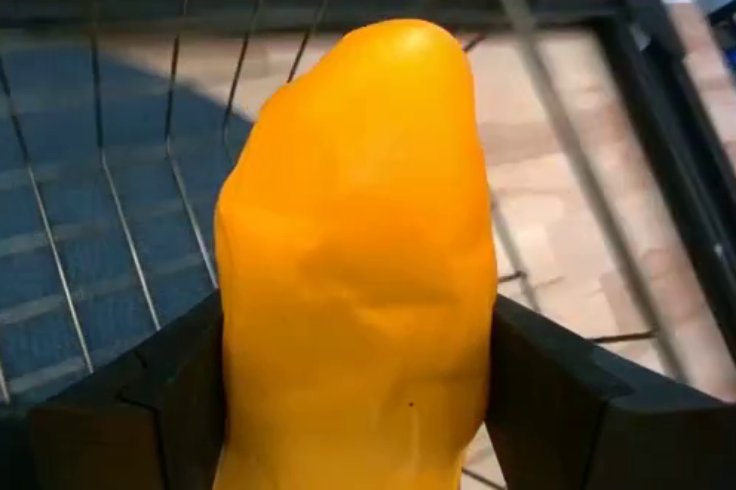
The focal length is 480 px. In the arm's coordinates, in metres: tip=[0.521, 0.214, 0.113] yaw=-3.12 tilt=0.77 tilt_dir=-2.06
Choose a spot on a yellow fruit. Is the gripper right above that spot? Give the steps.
Yellow fruit: pixel (356, 259)
Spot straight below the gripper: (343, 311)
Gap right in the picture ≈ -0.016 m (measured in the arm's xy plane; from this camera angle, the point appears right of the landing spot)
Gap up in the picture ≈ 0.003 m
Picture right, in the arm's axes = (cos(yaw), sin(yaw)) = (cos(-3.12), sin(-3.12)) = (-1.000, -0.022)
Picture up, in the arm's axes = (-sin(yaw), cos(yaw)) = (0.022, -1.000)
Move = gap right × picture right + gap up × picture up = -0.016 × (-1.000, -0.022) + 0.003 × (0.022, -1.000) = (0.016, -0.003) m
Goal = tip + move = (0.521, 0.214) + (0.016, -0.003) = (0.537, 0.211) m
Distance to move = √(0.016² + (-0.003)²) = 0.016 m
Lined up (within 0.02 m)? 0.016 < 0.02, so yes
